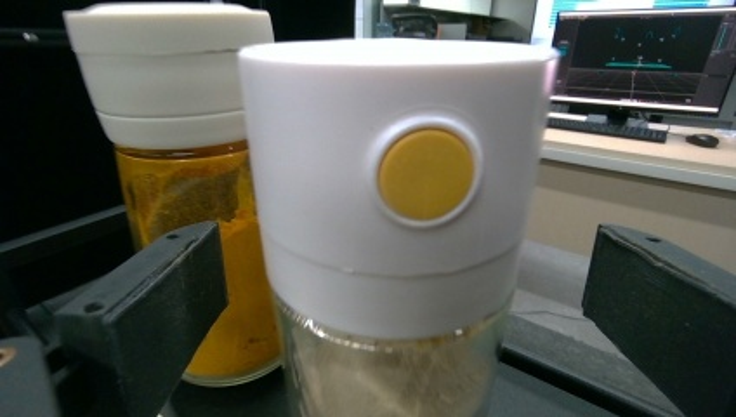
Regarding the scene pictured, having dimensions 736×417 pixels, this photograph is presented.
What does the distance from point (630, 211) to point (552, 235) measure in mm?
261

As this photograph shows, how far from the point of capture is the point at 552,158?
1.323 metres

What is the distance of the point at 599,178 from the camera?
127.1cm

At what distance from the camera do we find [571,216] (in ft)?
4.452

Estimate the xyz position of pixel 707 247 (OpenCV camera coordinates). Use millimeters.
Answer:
(1059, 122, 1167)

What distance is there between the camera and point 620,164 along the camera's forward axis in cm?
121.4

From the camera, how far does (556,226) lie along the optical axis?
4.582 ft

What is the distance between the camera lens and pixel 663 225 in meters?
1.218

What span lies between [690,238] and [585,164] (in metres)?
0.385

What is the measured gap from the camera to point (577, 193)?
1.322m

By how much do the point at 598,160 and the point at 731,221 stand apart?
394mm

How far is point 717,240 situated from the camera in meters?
1.146

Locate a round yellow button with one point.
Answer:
(426, 174)

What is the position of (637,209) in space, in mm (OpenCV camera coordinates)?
(900, 3, 1246)
